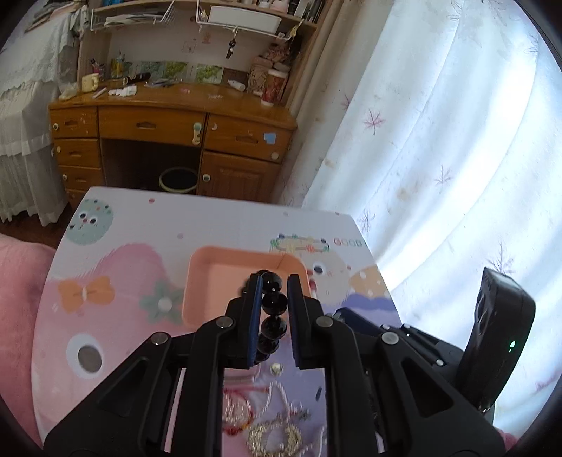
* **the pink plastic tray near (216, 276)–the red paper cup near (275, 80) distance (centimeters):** 87.2
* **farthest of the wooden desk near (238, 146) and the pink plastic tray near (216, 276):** wooden desk
